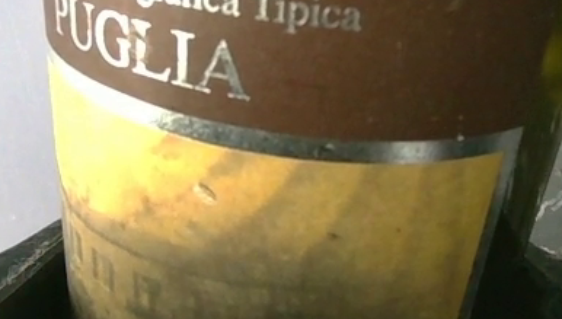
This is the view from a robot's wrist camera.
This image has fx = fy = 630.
How much extra distance from the camera does the point at (529, 286) have compared with the point at (191, 246)? [centimetres]
=> About 2.9 centimeters
Report the depth value at the point at (19, 229). [centimetres]
=> About 63.4 centimeters
How far off is the point at (313, 99) from whoever took this picture? [centimetres]
=> About 6.0 centimeters
Can you tell me whether the point at (482, 123) or the point at (0, 278) is closer to the camera?
=> The point at (482, 123)
